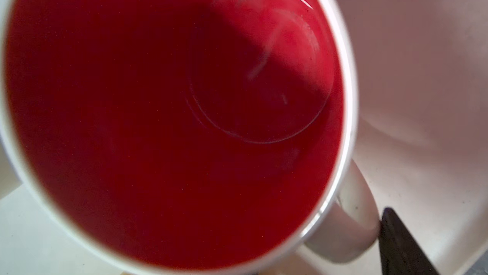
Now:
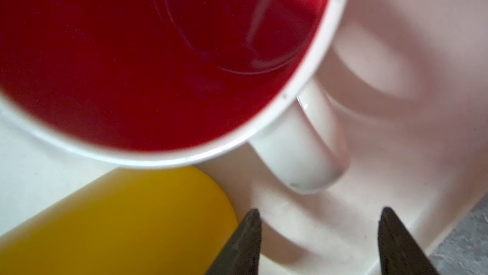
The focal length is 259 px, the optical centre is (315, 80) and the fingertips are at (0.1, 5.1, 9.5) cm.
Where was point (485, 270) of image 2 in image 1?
out of view
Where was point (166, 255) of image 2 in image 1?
out of view
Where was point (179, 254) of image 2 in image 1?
out of view
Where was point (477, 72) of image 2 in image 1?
[465, 150]
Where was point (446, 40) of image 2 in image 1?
[435, 121]
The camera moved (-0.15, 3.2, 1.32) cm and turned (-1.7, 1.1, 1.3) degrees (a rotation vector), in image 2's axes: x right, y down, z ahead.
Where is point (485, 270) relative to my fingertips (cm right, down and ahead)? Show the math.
Same point in image 1: out of view, so can't triangulate
Depth ≈ 14.2 cm
Right of the camera ≈ 9.4 cm
Down from the camera ≈ 9.7 cm
From the fingertips = (right, down, depth) − fingertips = (9.4, 9.7, 14.2) − (0.1, 5.1, 9.5) = (9.3, 4.6, 4.7) cm
Between the fingers? no
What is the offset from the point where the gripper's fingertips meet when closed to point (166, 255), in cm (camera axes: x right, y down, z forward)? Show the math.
Same point in image 1: out of view, so can't triangulate
Depth ≈ 8.5 cm
Right of the camera ≈ -4.9 cm
Down from the camera ≈ 5.4 cm
From the fingertips = (right, down, depth) − fingertips = (-4.9, 5.4, 8.5) − (0.1, 5.1, 9.5) = (-5.0, 0.3, -1.0) cm
Between the fingers? maybe
